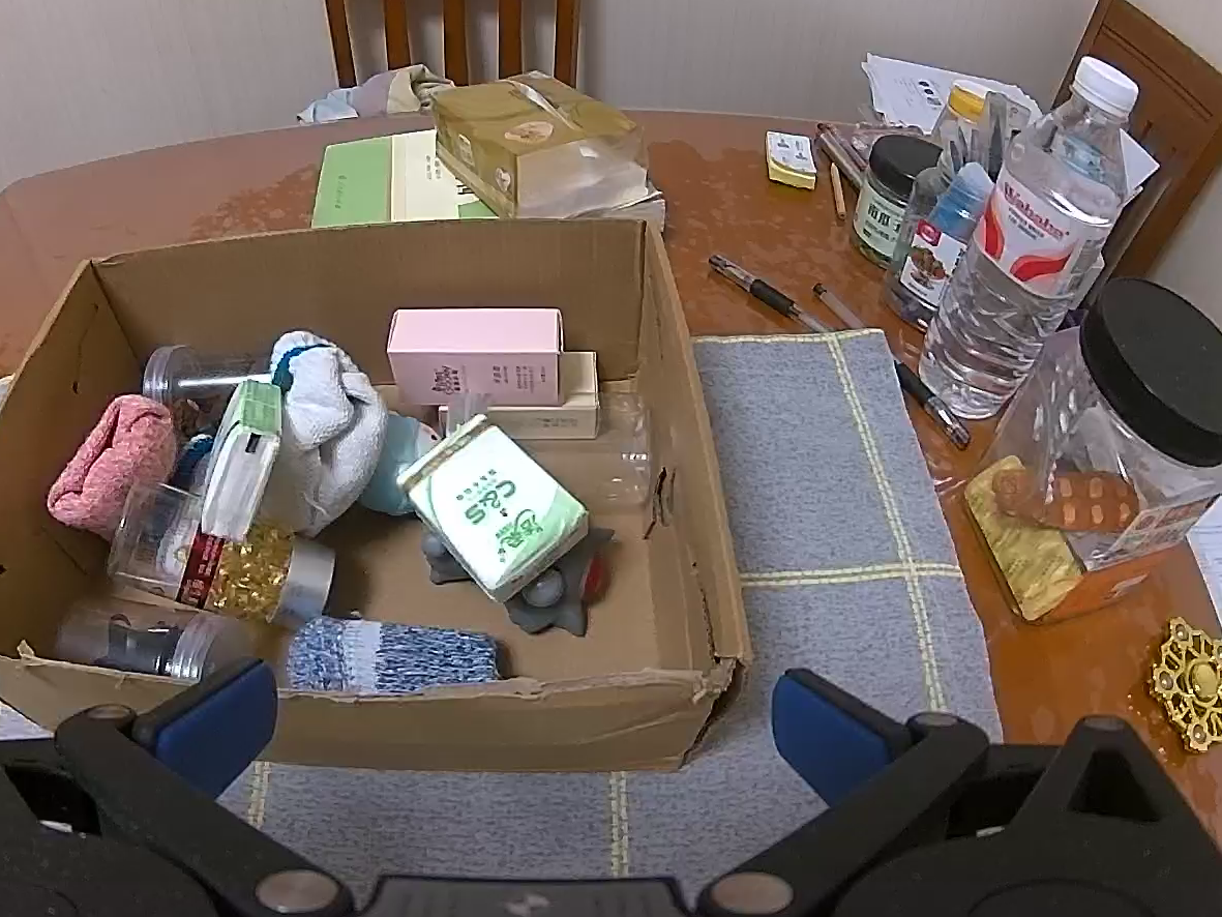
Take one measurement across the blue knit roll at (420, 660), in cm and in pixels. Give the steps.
Actual size ≈ 8.4 cm
Edges: (287, 654), (500, 665)
Size in pixels = √((500 - 287)² + (665 - 654)²) = 213 px
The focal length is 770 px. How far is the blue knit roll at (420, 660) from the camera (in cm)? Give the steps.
Depth = focal length · actual size / size in pixels = 770 · 8.4 / 213 = 30.4 cm
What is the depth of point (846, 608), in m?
0.33
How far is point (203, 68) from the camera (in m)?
1.06
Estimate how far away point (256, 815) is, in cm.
28.2
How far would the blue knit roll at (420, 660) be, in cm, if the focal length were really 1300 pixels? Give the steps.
Depth = focal length · actual size / size in pixels = 1300 · 8.4 / 213 = 51.3 cm
